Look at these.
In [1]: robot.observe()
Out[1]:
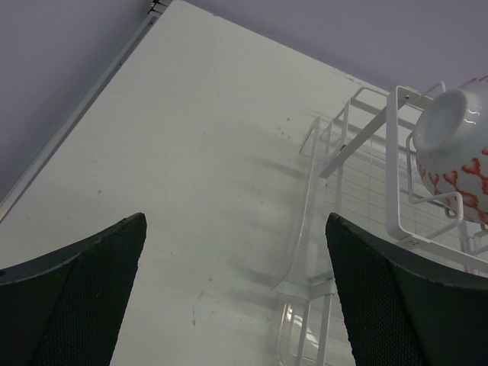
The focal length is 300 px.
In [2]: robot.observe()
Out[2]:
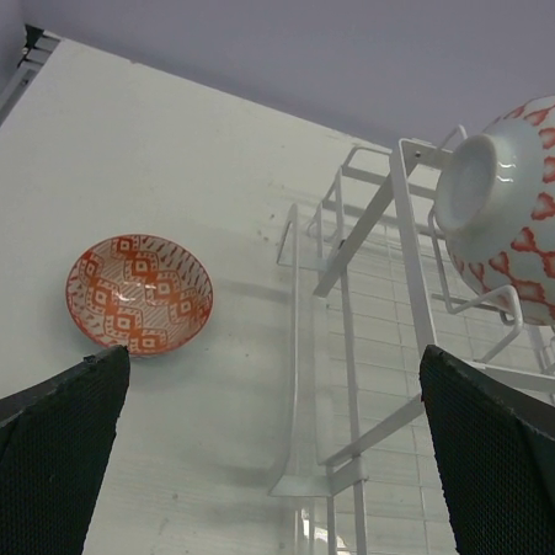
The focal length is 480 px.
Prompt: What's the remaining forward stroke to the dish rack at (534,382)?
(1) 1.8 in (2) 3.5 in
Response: (1) 1.8 in

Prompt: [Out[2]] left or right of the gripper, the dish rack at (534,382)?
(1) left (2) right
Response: (2) right

